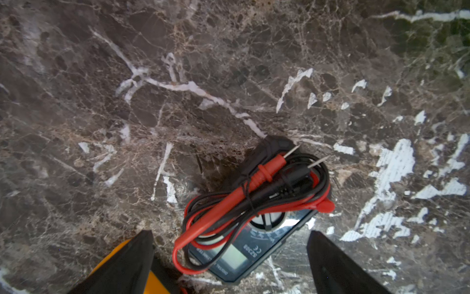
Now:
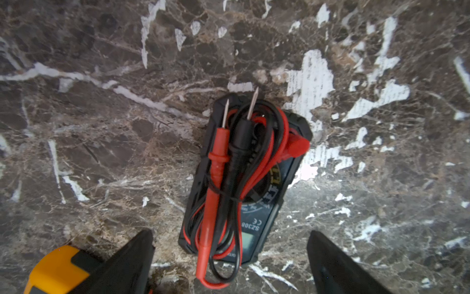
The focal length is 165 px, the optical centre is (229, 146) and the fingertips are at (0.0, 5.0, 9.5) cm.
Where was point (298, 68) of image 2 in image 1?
[391, 149]
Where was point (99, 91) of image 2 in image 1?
[231, 118]
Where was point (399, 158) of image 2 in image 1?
[446, 241]
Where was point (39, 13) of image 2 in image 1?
[212, 48]
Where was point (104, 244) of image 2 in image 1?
[169, 248]
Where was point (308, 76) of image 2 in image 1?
[396, 156]
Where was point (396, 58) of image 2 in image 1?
[462, 163]
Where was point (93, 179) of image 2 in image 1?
[190, 186]
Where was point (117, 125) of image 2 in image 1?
[233, 148]
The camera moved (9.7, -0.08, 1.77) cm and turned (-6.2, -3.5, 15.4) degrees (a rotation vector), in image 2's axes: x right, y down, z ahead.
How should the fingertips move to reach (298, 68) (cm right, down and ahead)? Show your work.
In image 1: (391, 149)
Lens distortion: small
With the camera's turn undone = (391, 149) rotated by (6.2, 3.5, -15.4) degrees = (407, 83)
Parallax in x = 407 - 298 = 109 px
Pixels from centre = 407 - 229 = 178 px
Depth = (focal length · move right - pixels from centre · move ahead) / parallax = (165 · 9.7 - 178 · 1.77) / 109 = (1600.5 - 315.06) / 109 = 1285.44 / 109 = 11.8 cm
Right of the camera ≈ 4.9 cm
Down from the camera ≈ -5.2 cm
From the fingertips = (right, down, depth) - fingertips = (4.9, -5.2, 11.8) - (0.0, 5.0, 9.5) = (4.9, -10.2, 2.3) cm
Would the fingertips close on that exact spot? no
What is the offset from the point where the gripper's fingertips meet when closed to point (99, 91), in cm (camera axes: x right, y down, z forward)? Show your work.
In image 1: (231, 118)
Lens distortion: small
With the camera's turn undone = (231, 118) rotated by (6.2, 3.5, -15.4) degrees = (231, 99)
Parallax in x = 231 - 99 = 132 px
Pixels from centre = 231 - 229 = 2 px
Depth = (focal length · move right - pixels from centre · move ahead) / parallax = (165 · 9.7 - 2 · 1.77) / 132 = (1600.5 - 3.54) / 132 = 1596.96 / 132 = 12.1 cm
Right of the camera ≈ -9.5 cm
Down from the camera ≈ -3.8 cm
From the fingertips = (right, down, depth) - fingertips = (-9.5, -3.8, 12.1) - (0.0, 5.0, 9.5) = (-9.5, -8.8, 2.6) cm
Would the fingertips close on that exact spot? no
